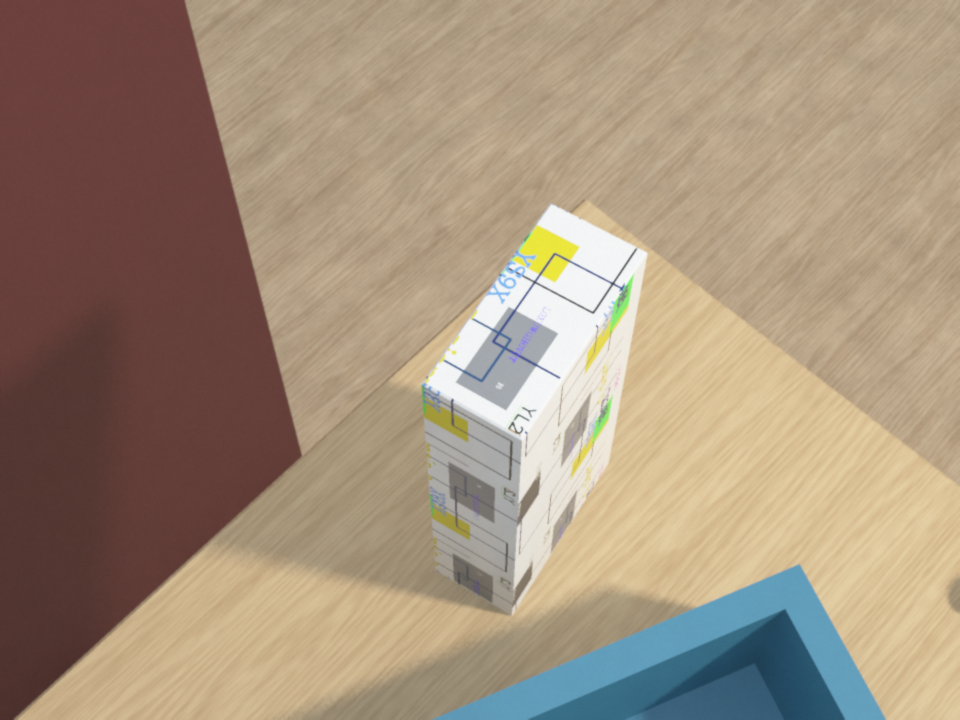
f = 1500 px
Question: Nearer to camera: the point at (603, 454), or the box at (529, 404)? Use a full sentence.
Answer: Comparing the point at (603, 454) with the box at (529, 404), the nearer to the camera is the box at (529, 404).

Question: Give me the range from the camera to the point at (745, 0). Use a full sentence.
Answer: The point at (745, 0) lies at roughly 195.0 cm from the camera.

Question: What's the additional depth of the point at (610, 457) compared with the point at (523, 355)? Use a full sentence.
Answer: From the camera, the point at (610, 457) is more distant than the point at (523, 355) by 18.1 cm.

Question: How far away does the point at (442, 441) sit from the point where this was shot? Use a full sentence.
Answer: The point at (442, 441) lies at roughly 52.5 cm from the camera.

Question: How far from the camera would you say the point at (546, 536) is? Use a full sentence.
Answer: From the lens, the point at (546, 536) is about 62.3 cm away.

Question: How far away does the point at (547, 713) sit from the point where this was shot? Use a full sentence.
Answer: The point at (547, 713) is at a depth of 55.4 cm.

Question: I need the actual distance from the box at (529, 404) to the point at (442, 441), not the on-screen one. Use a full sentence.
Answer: The distance separating the box at (529, 404) and the point at (442, 441) is roughly 4.8 cm.

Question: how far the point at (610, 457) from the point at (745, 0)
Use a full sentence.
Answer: A straight line from the point at (610, 457) to the point at (745, 0) would be 139.9 cm long.

